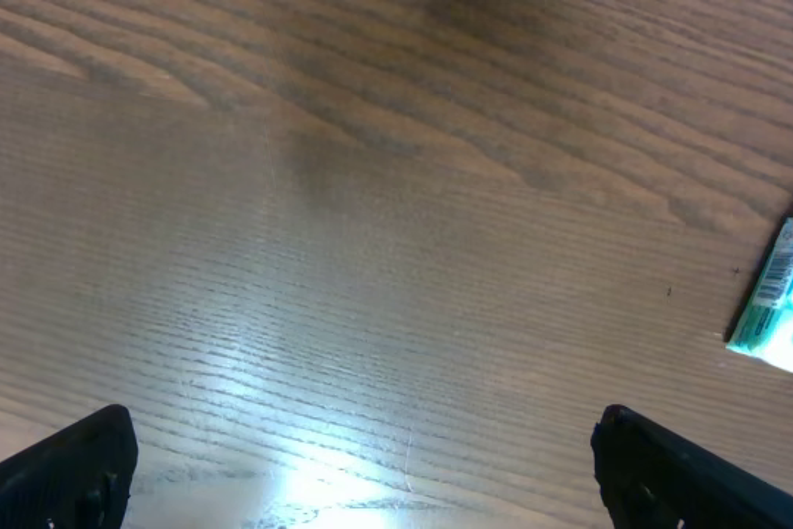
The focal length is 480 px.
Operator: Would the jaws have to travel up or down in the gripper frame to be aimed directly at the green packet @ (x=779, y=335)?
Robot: Down
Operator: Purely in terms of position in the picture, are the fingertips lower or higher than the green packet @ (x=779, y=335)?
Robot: Lower
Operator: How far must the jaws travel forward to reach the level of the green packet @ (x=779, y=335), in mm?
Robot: Approx. 125 mm
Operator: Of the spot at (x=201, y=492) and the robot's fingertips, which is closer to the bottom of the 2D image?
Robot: The spot at (x=201, y=492)
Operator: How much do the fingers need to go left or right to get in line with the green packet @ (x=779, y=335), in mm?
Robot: 208 mm right
